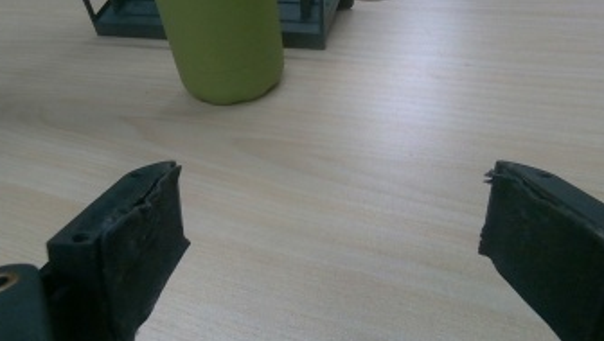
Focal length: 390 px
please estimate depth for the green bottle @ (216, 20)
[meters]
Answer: 0.21 m
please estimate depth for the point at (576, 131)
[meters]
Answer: 0.20 m
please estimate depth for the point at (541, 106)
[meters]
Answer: 0.22 m
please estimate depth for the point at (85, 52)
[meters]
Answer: 0.33 m
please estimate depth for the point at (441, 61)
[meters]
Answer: 0.27 m
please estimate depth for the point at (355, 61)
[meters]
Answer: 0.28 m
